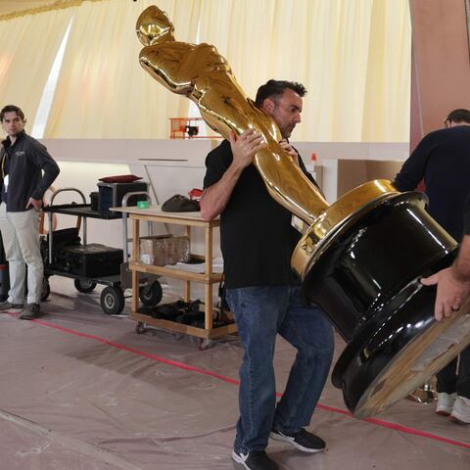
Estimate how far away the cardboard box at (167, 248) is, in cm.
488.3
